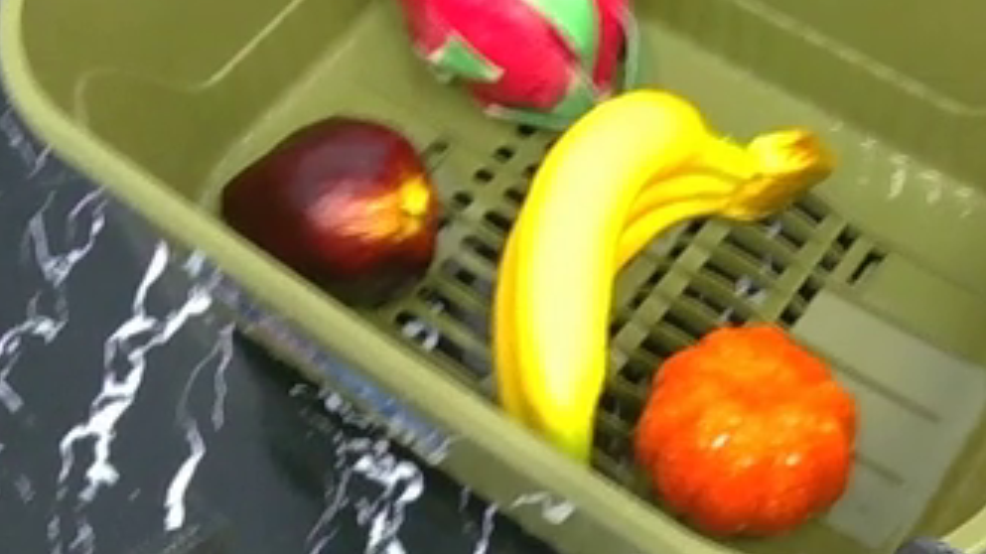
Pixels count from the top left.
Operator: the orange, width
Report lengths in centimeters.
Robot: 8.0 cm
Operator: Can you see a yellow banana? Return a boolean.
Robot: true
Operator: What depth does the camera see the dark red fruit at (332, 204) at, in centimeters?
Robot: 44.8 cm
